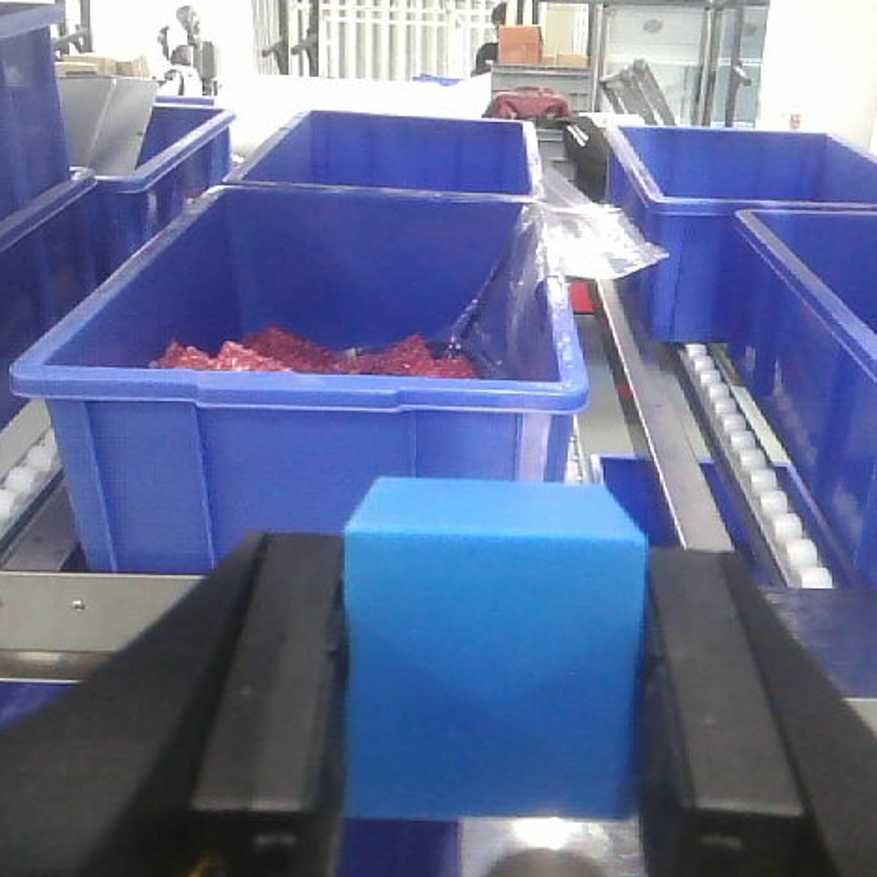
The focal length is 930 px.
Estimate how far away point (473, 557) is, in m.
0.099
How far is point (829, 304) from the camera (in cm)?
71.3
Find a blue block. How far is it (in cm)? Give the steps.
Location: (491, 647)
Endpoints: (495, 482), (495, 814)
Apparent size = 814 - 482 = 332 px
Physical size ≈ 3.9 cm
Depth = focal length × physical size / apparent size = 930 × 3.9 / 332 = 10.9 cm
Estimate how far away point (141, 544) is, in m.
0.627
